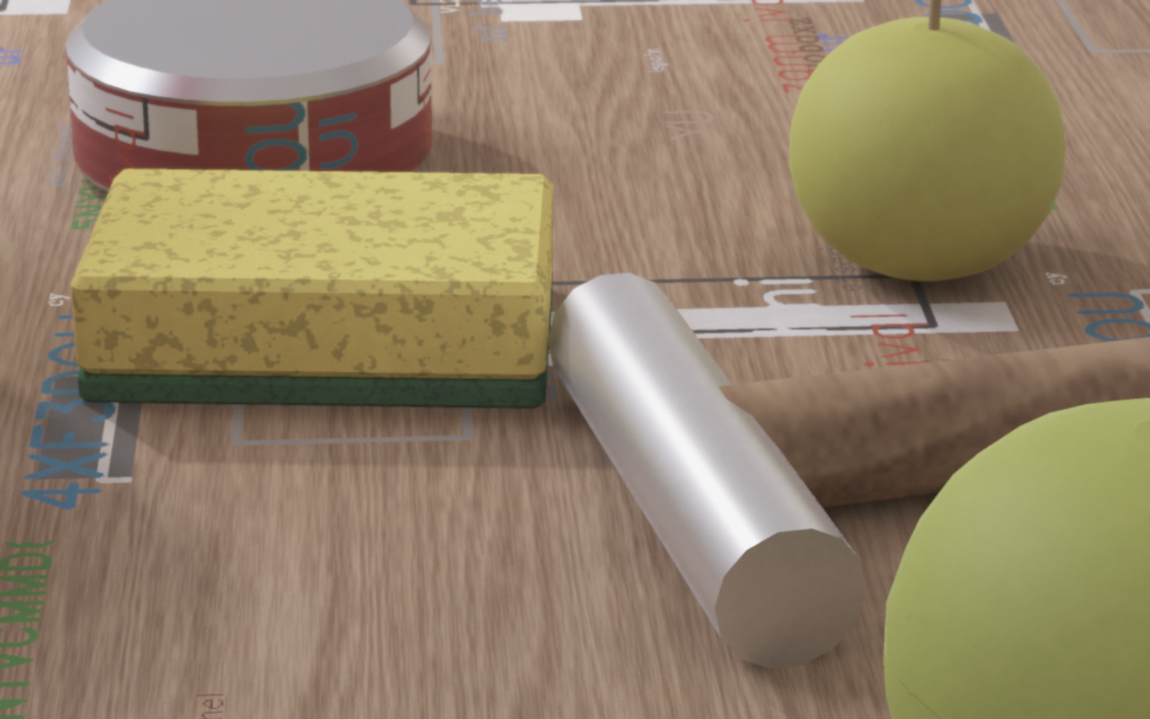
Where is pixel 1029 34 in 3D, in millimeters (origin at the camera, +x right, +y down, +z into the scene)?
(121, -87, 823)

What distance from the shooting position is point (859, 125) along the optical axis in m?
0.646

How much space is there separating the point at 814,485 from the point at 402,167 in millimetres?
184

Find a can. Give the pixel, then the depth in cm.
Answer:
[250, 86], 68.6 cm

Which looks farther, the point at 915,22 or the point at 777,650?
the point at 915,22

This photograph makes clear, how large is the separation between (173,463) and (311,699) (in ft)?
0.303

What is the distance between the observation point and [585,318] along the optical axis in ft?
1.968

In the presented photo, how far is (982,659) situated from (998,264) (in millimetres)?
262

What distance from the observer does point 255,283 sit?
0.606 metres

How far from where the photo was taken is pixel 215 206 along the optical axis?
2.098 feet

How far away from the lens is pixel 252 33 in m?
0.714

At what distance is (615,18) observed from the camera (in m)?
0.833

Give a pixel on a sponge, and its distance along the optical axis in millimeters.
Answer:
[317, 289], 605 millimeters

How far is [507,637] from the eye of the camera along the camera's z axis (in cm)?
53.5

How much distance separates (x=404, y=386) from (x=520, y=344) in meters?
0.025

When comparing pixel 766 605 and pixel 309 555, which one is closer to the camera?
pixel 766 605

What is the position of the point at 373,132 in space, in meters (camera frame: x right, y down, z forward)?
(-0.046, -0.052, 0.701)

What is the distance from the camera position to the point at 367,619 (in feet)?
1.771
